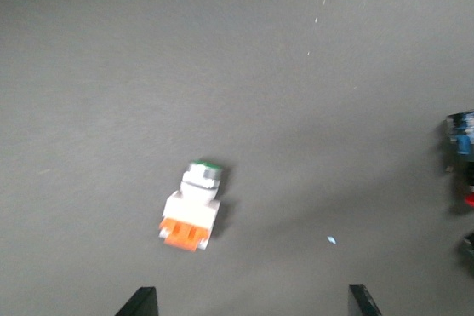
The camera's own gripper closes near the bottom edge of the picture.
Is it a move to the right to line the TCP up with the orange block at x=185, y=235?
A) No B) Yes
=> A)
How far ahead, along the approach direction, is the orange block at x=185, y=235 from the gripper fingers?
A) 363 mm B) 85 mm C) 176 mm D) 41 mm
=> B)
